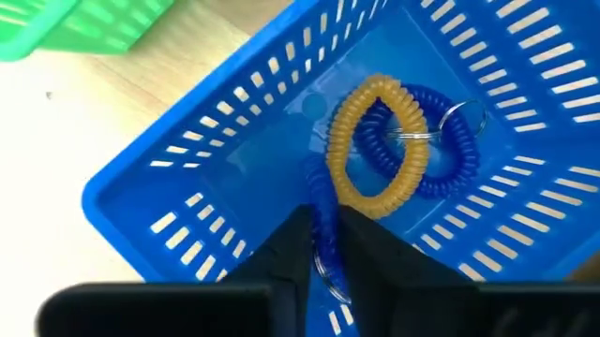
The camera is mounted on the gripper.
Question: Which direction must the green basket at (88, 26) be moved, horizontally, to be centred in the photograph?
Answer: right

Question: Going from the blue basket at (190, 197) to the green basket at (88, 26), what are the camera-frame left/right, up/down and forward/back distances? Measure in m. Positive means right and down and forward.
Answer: -0.023, -0.058, -0.029

